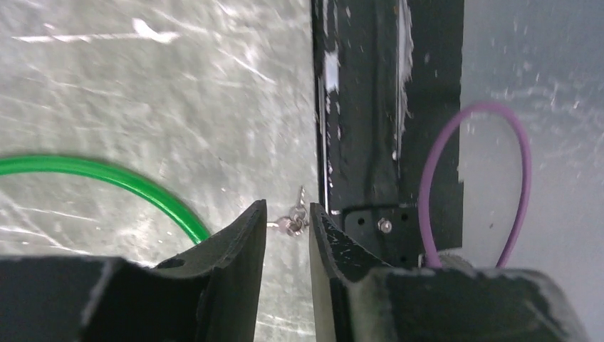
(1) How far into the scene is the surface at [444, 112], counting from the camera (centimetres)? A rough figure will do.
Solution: From the lens, the surface at [444, 112] is about 26 centimetres away.
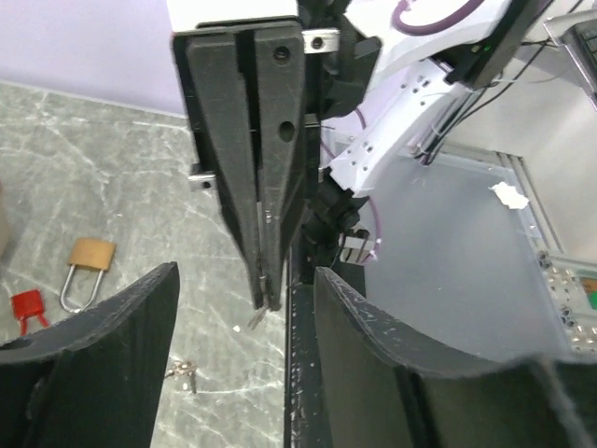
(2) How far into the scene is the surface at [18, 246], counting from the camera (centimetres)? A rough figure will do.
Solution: From the lens, the surface at [18, 246] is about 55 centimetres away.
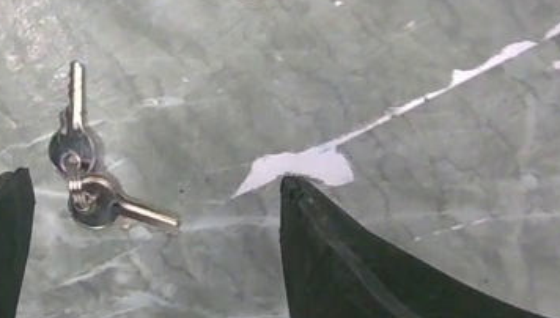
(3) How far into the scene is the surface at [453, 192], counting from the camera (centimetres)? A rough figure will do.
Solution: From the lens, the surface at [453, 192] is about 19 centimetres away.
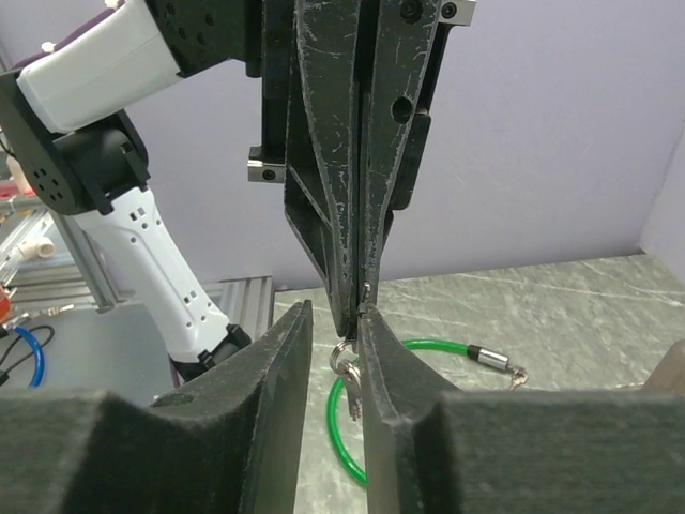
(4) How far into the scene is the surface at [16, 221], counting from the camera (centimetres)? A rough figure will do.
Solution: From the lens, the surface at [16, 221] is about 116 centimetres away.
